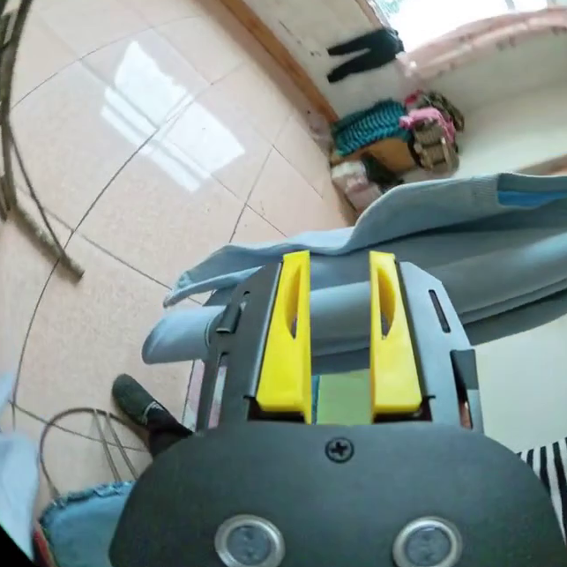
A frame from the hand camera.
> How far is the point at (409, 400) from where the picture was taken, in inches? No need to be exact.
2 inches.
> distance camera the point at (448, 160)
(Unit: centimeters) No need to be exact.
151 centimeters.
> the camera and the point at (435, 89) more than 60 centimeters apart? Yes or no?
Yes.
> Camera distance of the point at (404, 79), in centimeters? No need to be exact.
156 centimeters.
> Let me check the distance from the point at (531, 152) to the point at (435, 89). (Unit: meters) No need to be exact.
1.06 meters.
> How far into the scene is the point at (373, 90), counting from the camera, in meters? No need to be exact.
1.77 meters.
